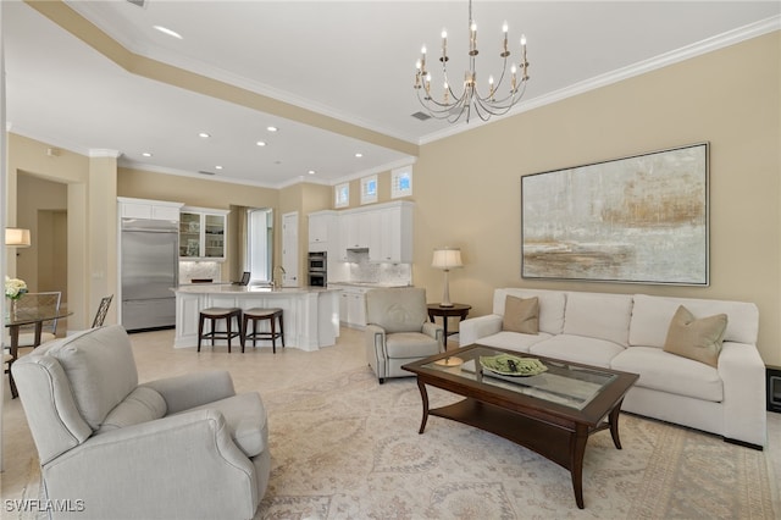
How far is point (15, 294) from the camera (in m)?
3.338
